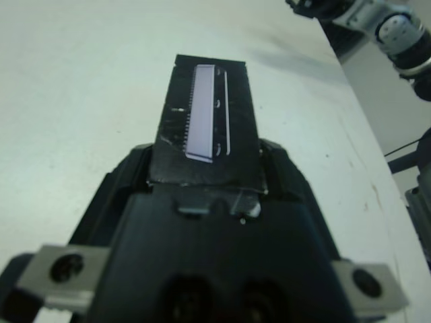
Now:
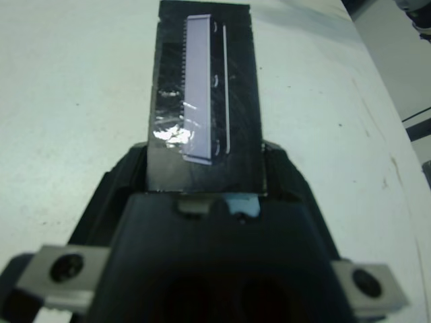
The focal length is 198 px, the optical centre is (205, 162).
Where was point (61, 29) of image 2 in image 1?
[110, 73]
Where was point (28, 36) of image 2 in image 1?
[85, 77]
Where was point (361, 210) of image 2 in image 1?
[344, 227]
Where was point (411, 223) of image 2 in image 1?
[390, 242]
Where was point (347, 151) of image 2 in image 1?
[333, 177]
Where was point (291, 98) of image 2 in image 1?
[286, 132]
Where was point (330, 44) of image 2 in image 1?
[321, 88]
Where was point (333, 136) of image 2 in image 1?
[321, 165]
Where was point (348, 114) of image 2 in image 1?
[334, 147]
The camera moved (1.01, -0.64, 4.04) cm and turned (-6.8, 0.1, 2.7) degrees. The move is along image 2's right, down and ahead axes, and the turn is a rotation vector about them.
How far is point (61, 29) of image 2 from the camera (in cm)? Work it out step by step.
Match in image 1: (110, 73)
Lens distortion: small
Without the rotation = (110, 73) rotated by (6.8, -0.1, -2.7) degrees = (99, 48)
Parallax in x = 99 − 61 = 38 px
Pixels from centre = 99 − 205 = -106 px
Depth = (focal length × move right − pixels from centre × move ahead) ÷ parallax = (198 × 1.01 − (-106) × 4.04) ÷ 38 = (199.98 − (-428.24)) ÷ 38 = 628.22 ÷ 38 = 16.5 cm
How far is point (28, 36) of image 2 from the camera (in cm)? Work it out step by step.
Match in image 1: (85, 77)
Lens distortion: too large to triangulate
Estimated depth ≈ 14.5 cm
